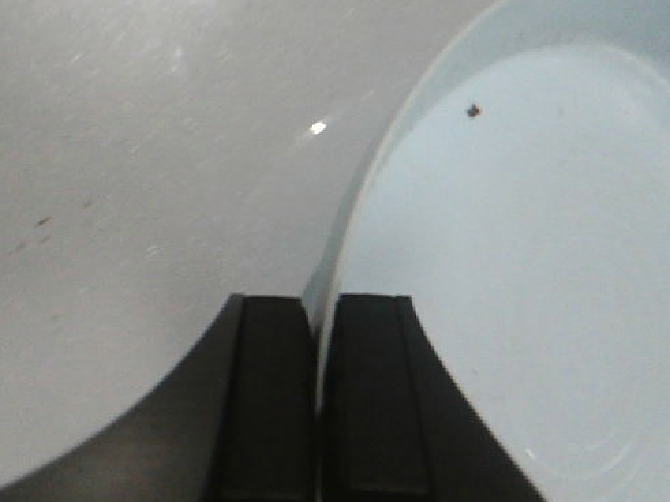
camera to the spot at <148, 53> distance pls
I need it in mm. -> 172 mm
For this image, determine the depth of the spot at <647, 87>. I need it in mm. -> 173 mm
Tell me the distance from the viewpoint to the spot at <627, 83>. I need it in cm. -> 17.0 cm
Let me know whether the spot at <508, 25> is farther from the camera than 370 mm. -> nope
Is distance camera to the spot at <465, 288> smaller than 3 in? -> nope
